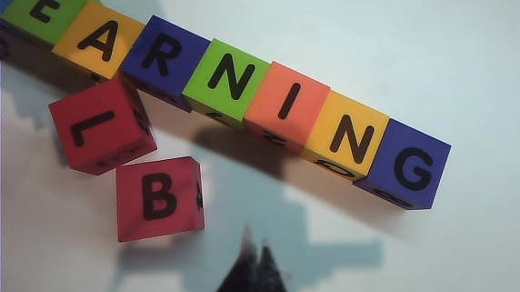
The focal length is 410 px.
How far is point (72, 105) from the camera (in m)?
0.294
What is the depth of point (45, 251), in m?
0.312
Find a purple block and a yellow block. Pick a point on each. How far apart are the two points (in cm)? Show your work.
Purple block: pixel (406, 169), depth ~ 30.4 cm
Yellow block: pixel (344, 138), depth ~ 30.6 cm
Difference across the image ~ 5.1 cm
Depth difference = 30.6 - 30.4 = 0.2 cm
Straight-line distance = sqrt(difference across the image**2 + depth difference**2) = sqrt(5.1**2 + 0.2**2) = 5.1 cm
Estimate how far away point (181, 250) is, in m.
0.322
